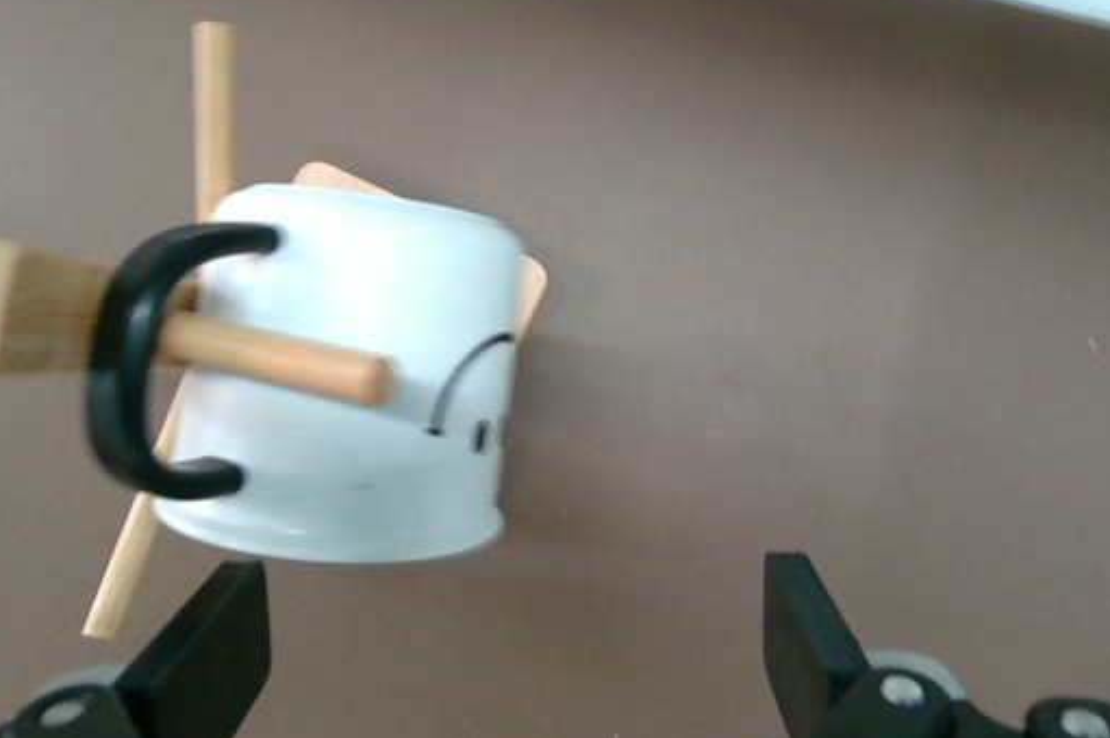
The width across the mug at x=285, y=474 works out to 11cm.
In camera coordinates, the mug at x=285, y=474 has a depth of 20cm.
